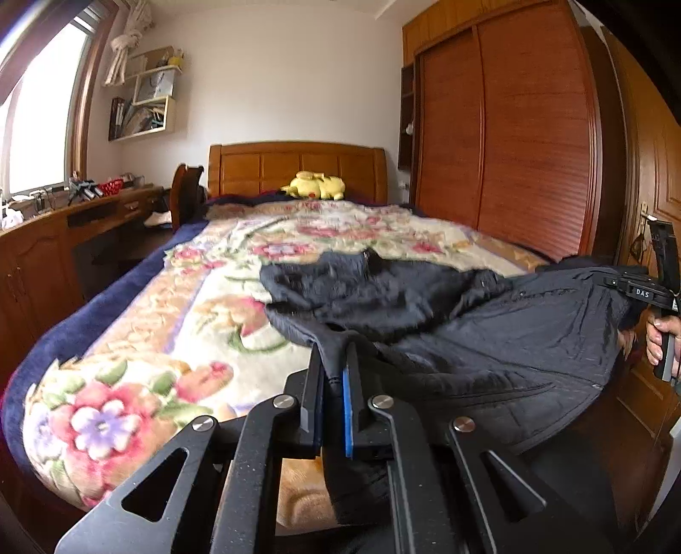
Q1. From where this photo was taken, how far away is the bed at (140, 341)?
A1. It's roughly 0.34 meters from the lens.

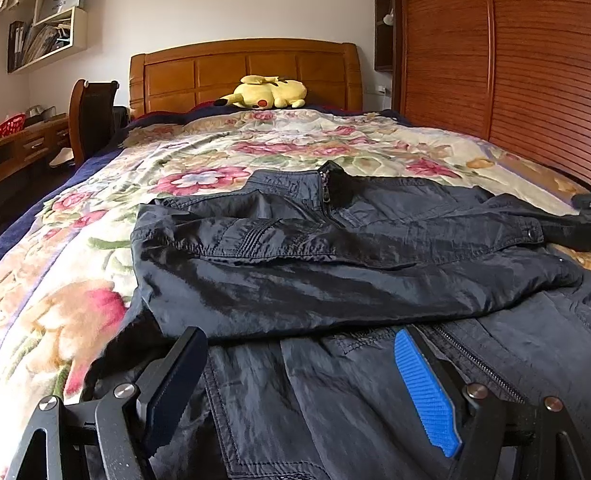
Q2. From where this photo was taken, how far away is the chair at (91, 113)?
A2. It's roughly 0.91 meters from the lens.

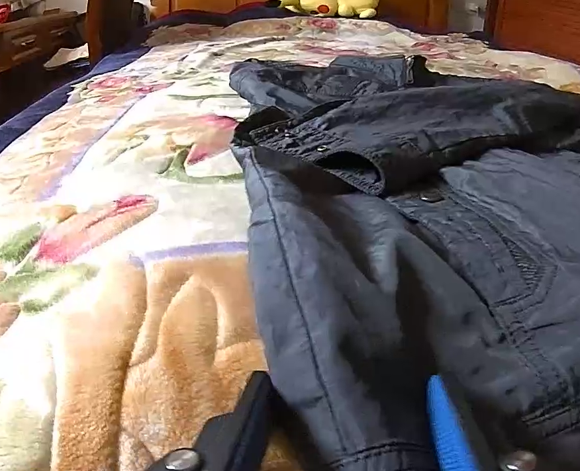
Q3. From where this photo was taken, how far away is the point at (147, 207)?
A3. It's roughly 0.25 meters from the lens.

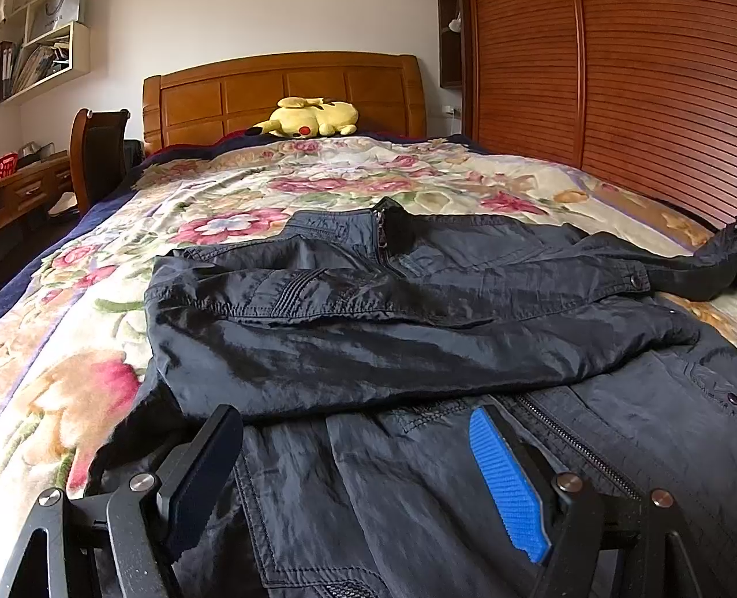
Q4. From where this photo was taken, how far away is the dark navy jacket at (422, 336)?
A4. It's roughly 0.26 meters from the lens.

